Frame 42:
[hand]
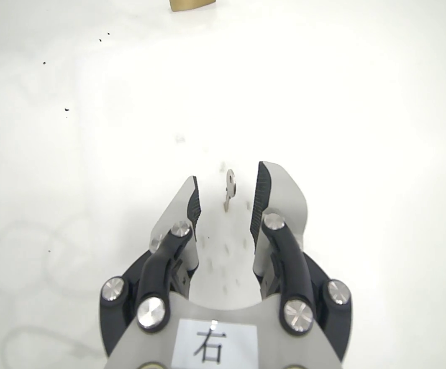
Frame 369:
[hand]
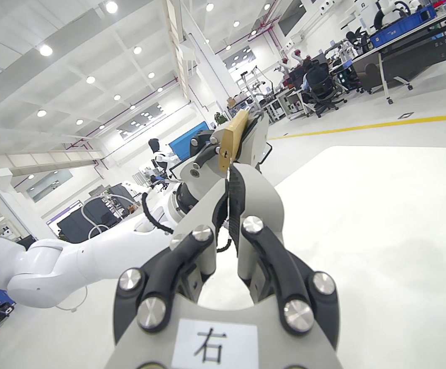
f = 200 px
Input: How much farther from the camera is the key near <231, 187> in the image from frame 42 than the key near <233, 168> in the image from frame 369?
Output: 2.9 cm
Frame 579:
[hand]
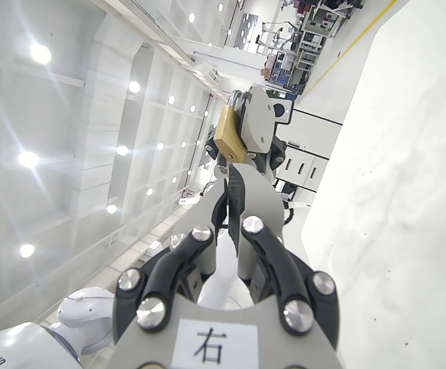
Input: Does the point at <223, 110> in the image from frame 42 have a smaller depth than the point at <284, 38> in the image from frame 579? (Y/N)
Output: Y
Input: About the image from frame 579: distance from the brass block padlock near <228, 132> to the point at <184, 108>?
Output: approximately 698.6 cm
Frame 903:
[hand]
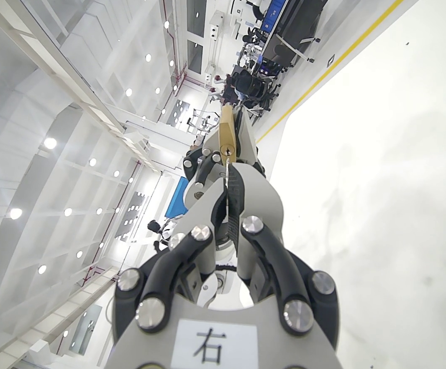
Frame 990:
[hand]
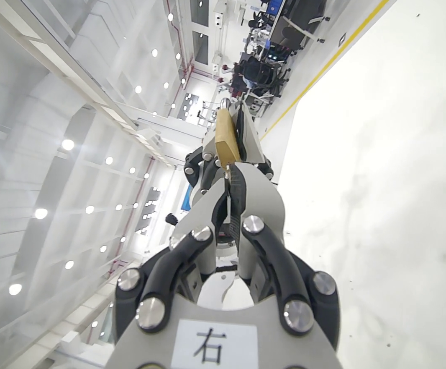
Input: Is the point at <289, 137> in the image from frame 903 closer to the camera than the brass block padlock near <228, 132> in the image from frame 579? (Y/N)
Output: N
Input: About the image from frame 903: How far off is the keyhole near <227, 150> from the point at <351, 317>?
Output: approximately 24.8 cm
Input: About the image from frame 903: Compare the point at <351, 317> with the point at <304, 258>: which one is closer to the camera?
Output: the point at <351, 317>
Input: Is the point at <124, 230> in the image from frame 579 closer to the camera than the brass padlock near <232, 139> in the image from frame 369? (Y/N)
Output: N
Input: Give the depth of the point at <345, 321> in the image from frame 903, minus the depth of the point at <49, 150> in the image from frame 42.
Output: 8.9 cm
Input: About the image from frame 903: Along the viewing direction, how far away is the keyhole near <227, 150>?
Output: approximately 15.4 cm
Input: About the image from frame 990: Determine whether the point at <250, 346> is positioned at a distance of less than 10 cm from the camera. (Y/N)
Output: Y
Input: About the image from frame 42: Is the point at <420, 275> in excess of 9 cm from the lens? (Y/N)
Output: Y
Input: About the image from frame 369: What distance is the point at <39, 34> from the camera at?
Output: approximately 248.2 cm
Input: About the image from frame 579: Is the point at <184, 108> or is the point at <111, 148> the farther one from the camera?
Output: the point at <184, 108>
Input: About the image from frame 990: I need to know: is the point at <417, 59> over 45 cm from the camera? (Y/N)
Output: N
